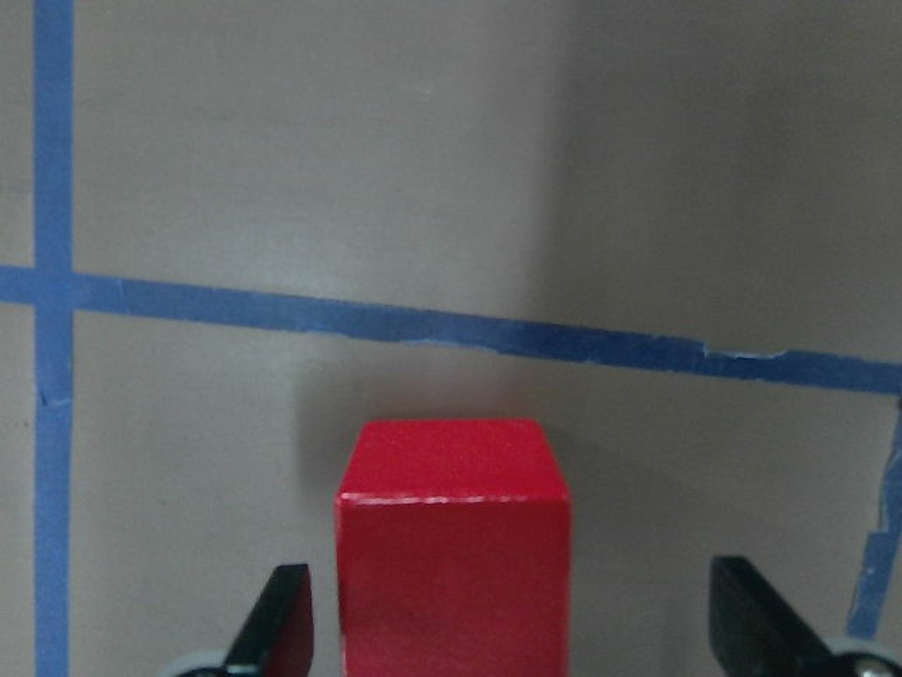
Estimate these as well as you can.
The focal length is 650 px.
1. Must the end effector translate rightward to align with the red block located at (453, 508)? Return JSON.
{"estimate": false}
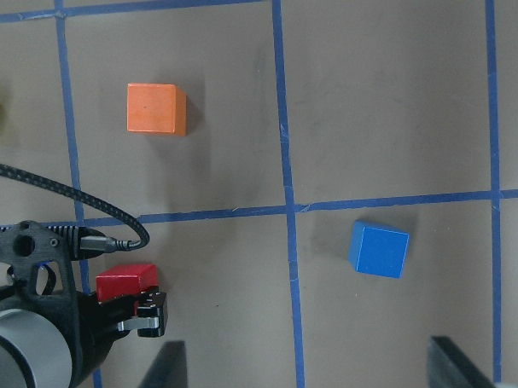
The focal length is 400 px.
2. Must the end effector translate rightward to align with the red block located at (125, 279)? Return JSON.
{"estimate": false}
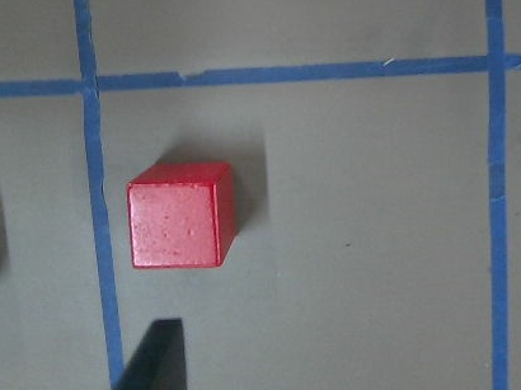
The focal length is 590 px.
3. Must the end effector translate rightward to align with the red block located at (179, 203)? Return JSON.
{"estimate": false}
